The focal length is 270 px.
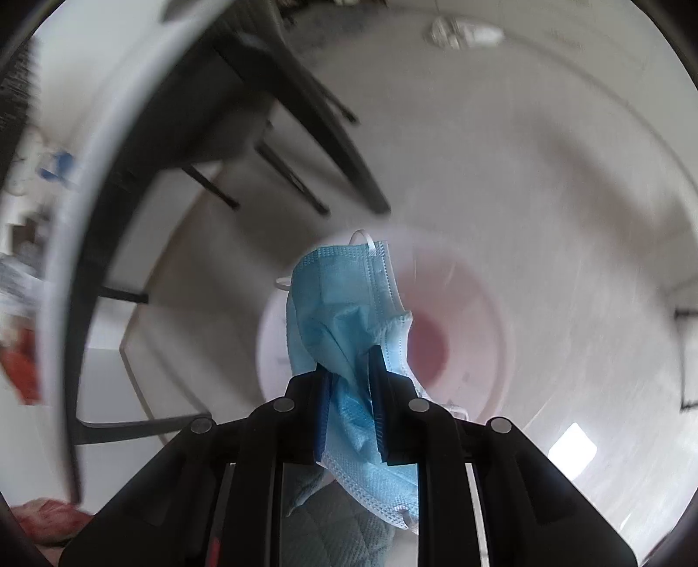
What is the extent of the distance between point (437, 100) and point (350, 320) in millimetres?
1105

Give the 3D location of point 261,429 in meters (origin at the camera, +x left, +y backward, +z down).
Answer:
(0.023, -0.061, 0.037)

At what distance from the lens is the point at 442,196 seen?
78.1cm

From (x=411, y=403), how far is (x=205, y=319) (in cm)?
110.0

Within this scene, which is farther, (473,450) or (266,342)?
(266,342)

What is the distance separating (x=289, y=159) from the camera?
3.231 feet

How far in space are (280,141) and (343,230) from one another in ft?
1.81

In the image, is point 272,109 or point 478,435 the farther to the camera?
point 272,109

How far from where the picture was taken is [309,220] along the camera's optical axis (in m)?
0.91

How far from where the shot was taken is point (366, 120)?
91.2 centimetres

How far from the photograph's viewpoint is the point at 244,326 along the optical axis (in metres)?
0.92

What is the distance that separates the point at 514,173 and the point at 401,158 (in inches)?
15.63

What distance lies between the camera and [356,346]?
108 millimetres

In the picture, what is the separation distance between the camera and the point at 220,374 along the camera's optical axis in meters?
0.93

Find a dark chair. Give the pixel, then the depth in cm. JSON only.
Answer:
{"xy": [270, 113], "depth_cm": 52.8}

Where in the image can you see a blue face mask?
[345, 296]

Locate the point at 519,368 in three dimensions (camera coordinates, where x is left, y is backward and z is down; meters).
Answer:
(-0.491, -0.634, 0.233)

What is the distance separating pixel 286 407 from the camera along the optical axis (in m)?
0.07

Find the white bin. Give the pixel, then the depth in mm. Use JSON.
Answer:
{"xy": [475, 331], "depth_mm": 318}

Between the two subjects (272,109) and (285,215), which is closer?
(272,109)
